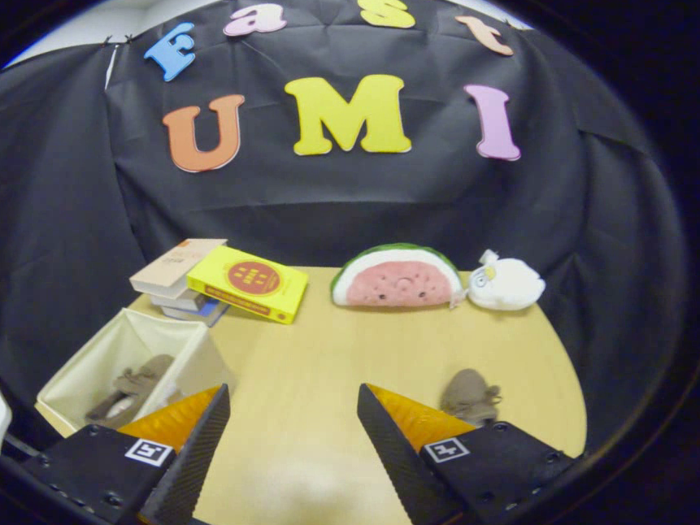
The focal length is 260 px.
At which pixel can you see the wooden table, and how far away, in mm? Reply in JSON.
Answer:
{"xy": [301, 358], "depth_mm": 439}

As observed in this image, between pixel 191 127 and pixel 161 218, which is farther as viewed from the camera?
pixel 161 218

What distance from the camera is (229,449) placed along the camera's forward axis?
24.1cm

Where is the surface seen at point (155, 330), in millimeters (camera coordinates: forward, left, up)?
(303, 289, -118)

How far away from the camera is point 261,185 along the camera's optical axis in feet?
2.553

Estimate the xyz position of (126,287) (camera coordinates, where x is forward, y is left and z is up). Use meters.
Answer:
(0.797, 0.925, -0.112)

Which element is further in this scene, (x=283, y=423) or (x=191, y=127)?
(x=191, y=127)

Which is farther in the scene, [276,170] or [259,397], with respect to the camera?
[276,170]

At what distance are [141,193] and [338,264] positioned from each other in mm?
854

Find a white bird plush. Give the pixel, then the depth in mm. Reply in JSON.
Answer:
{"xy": [504, 284], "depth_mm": 527}

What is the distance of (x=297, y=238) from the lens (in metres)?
0.857

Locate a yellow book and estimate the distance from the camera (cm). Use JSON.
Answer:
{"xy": [250, 284], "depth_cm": 54.8}

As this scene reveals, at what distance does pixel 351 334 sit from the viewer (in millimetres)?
513

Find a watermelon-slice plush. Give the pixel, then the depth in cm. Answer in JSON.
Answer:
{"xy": [395, 279], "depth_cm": 55.6}

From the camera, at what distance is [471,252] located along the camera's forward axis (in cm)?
84.8

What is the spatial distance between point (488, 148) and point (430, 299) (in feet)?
1.897

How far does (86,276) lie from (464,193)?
1.406m

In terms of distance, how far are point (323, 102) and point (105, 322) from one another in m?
1.254

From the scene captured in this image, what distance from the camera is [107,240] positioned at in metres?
0.697

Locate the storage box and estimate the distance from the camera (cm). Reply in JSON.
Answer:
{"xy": [97, 375], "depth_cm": 22.9}

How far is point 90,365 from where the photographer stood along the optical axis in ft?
0.725

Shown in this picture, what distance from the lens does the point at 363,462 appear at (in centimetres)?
24.5
